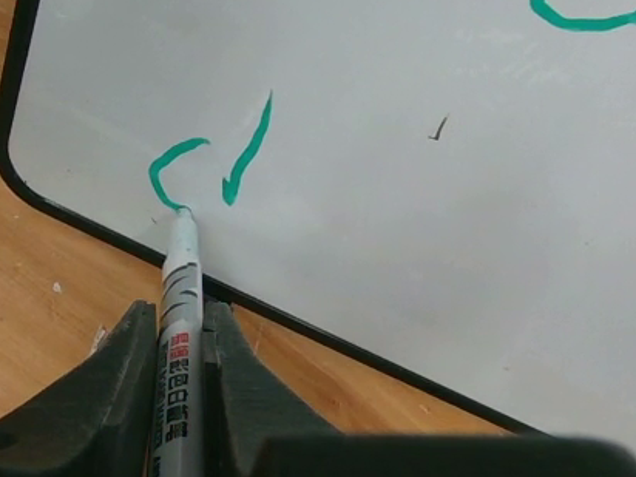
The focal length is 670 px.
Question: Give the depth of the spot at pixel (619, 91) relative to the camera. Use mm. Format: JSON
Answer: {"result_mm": 158}

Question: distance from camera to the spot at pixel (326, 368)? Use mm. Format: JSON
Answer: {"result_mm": 242}

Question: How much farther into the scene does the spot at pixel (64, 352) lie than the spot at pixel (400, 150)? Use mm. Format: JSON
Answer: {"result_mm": 40}

